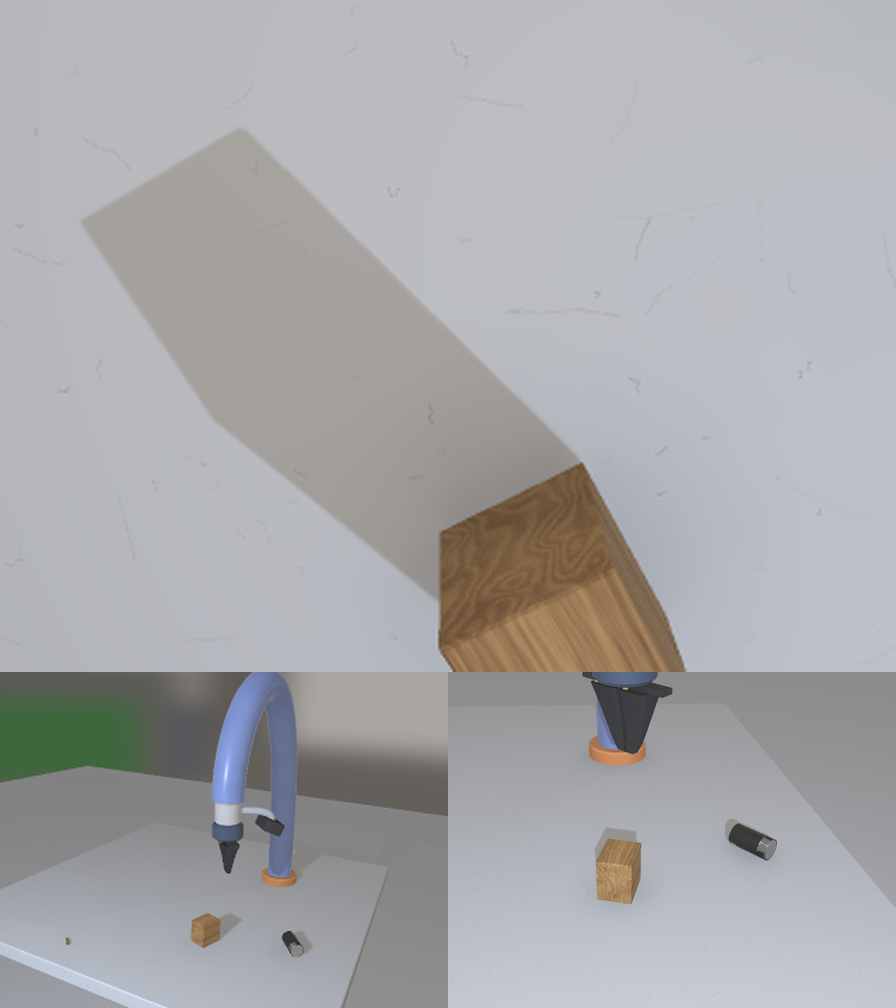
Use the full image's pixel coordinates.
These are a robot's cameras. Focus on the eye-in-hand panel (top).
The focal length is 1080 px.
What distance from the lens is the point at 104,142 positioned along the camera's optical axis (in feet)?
0.69

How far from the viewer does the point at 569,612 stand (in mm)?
188

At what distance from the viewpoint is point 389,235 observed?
0.21 m

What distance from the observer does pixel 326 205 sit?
0.699ft

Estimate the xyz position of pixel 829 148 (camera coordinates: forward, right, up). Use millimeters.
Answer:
(210, 73, 35)

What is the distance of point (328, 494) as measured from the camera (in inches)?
9.11

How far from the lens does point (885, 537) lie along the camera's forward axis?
0.772ft

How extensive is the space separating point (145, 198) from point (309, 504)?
7.2 centimetres

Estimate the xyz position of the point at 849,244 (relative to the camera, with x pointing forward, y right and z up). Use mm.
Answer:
(216, 79, 18)

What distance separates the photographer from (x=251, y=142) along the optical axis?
0.21 m

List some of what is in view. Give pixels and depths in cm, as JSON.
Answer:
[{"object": "block", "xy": [564, 641], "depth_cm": 18.9}]

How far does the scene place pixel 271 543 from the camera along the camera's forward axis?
0.771 feet
